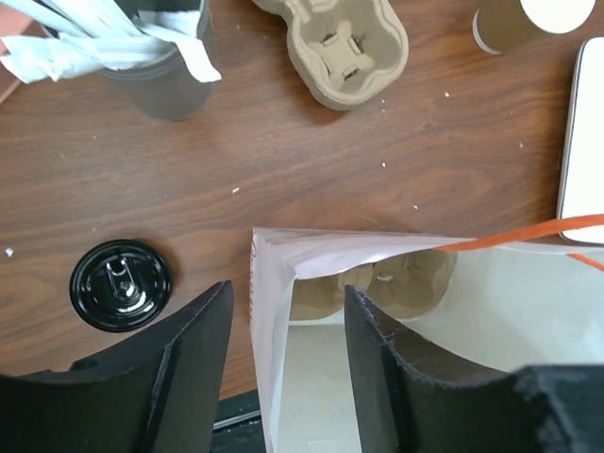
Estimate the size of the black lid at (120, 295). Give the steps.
Actual span ≈ 8.8 cm
Edge pixels: (120, 240), (120, 331)
Span in the image = 331 − 240 = 91 px
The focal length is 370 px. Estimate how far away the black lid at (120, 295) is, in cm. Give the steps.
Distance = focal length × actual span ÷ span in the image = 370 × 8.8 ÷ 91 = 35.8 cm
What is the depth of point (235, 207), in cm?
40.3
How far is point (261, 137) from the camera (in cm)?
40.3
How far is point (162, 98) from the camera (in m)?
0.310
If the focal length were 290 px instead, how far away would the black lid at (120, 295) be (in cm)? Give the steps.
Distance = focal length × actual span ÷ span in the image = 290 × 8.8 ÷ 91 = 28.0 cm
